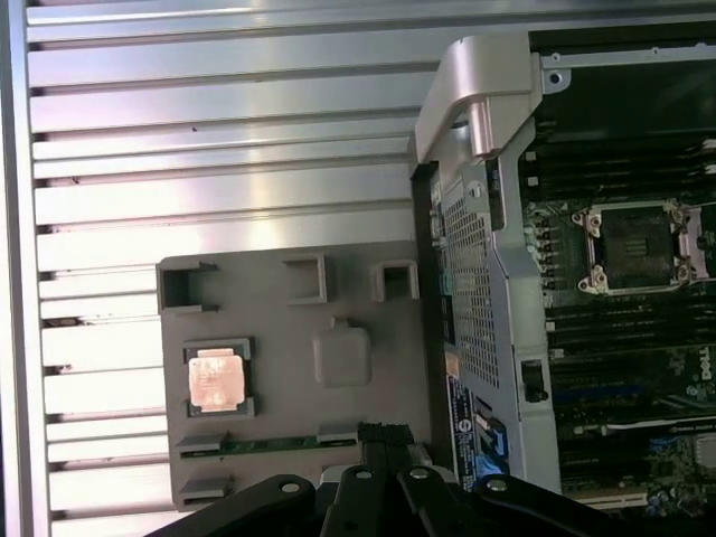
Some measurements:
Looking through the camera, the surface at <37, 220> is about 14.6in away.
As far as I can tell, the surface at <584, 159> is 14.3in from the camera.
The z-distance from the camera to the surface at <159, 370> is 14.5in.
Measured from the camera, the surface at <167, 184> is 14.7in away.
The camera is separated from the surface at <405, 72> by 15.0in.
The z-distance from the camera to the surface at <220, 380> is 13.7in.
